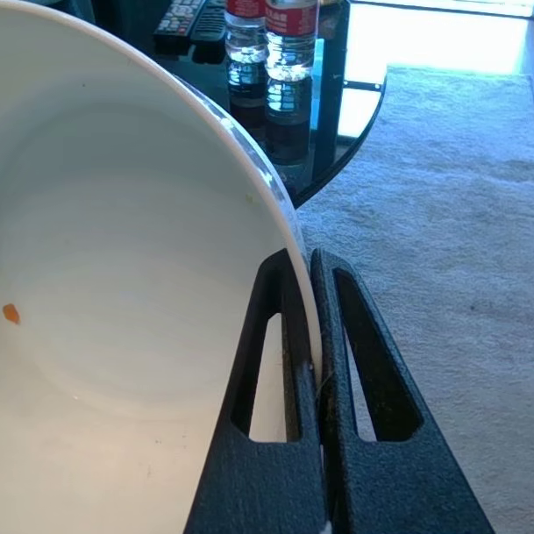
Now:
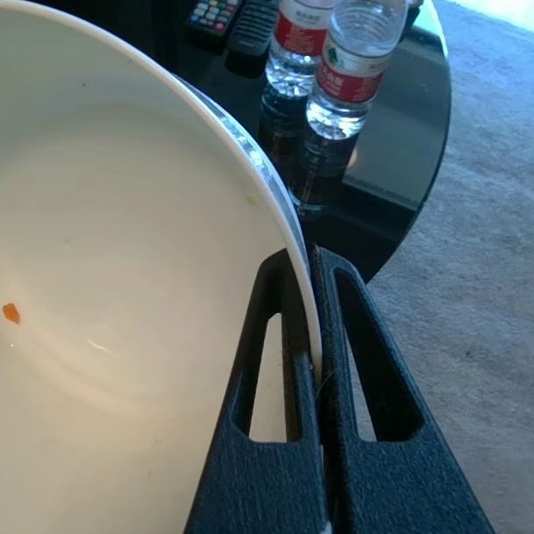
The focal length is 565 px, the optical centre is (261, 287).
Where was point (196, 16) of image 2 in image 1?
[162, 27]
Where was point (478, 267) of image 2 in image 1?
[460, 240]
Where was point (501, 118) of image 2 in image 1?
[444, 131]
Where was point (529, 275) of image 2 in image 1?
[508, 238]
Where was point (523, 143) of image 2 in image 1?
[469, 144]
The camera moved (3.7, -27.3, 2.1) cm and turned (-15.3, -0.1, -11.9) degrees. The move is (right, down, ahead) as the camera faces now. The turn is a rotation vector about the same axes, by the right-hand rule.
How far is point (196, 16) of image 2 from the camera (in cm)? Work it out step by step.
In image 1: (162, 27)
Lens distortion: small
With the camera's turn undone = (162, 27) rotated by (15.3, 0.1, 11.9) degrees = (228, -205)
Disparity in y = -205 − 16 = -221 px
Pixels from centre = -205 − 287 = -492 px
Depth = (focal length × move down − pixels from centre × move ahead) / disparity = (565 × (-27.3) − (-492) × 2.1) / (-221) = (-15424.5 − (-1033.2)) / (-221) = -14391.3 / (-221) = 65.1 cm
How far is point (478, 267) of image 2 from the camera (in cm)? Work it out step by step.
In image 1: (460, 240)
Lens distortion: small
With the camera's turn undone = (460, 240) rotated by (15.3, 0.1, 11.9) degrees = (493, 128)
Disparity in y = 128 − 267 = -139 px
Pixels from centre = 128 − 287 = -159 px
Depth = (focal length × move down − pixels from centre × move ahead) / disparity = (565 × (-27.3) − (-159) × 2.1) / (-139) = (-15424.5 − (-333.9)) / (-139) = -15090.6 / (-139) = 108.6 cm
